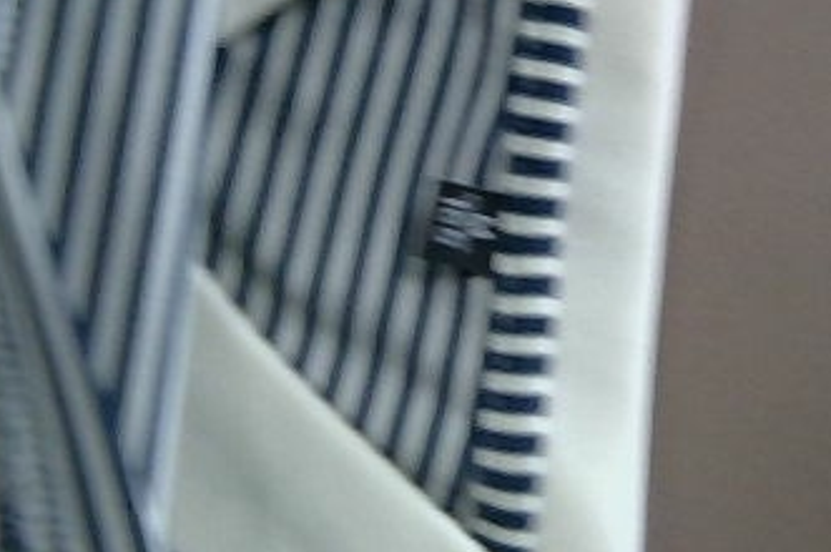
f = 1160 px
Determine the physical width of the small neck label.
Something like 1.1 centimeters.

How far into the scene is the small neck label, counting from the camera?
About 19.6 centimeters from the camera.

